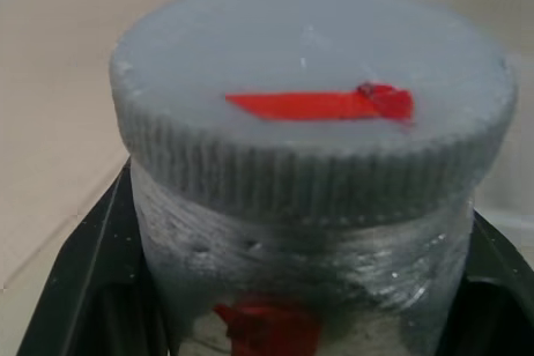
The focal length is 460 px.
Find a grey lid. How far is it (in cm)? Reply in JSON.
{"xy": [275, 35], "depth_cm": 6.2}
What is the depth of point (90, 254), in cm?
6.3
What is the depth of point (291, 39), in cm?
6.1
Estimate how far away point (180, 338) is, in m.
0.065
